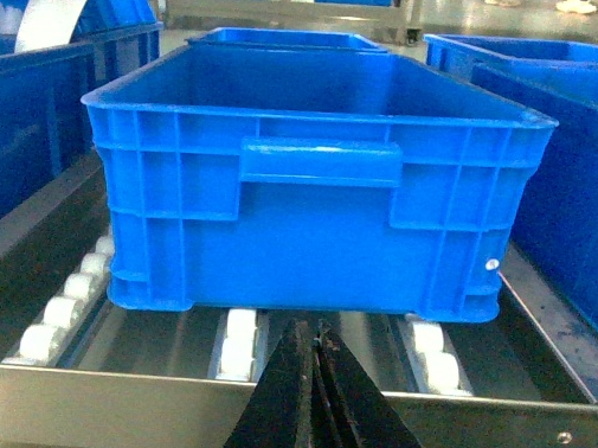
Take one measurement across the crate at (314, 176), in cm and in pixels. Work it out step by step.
Physical size ≈ 29.2 cm
Edge pixels: (104, 168), (525, 185)
Apparent size = √((525 - 104)² + (185 - 168)²) = 421 px
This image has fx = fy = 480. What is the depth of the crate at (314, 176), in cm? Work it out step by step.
Distance = focal length · physical size / apparent size = 480 · 29.2 / 421 = 33.3 cm
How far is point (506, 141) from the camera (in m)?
0.310
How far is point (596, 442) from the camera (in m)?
0.290
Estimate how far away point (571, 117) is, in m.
0.417
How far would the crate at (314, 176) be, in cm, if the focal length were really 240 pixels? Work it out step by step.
Distance = focal length · physical size / apparent size = 240 · 29.2 / 421 = 16.6 cm
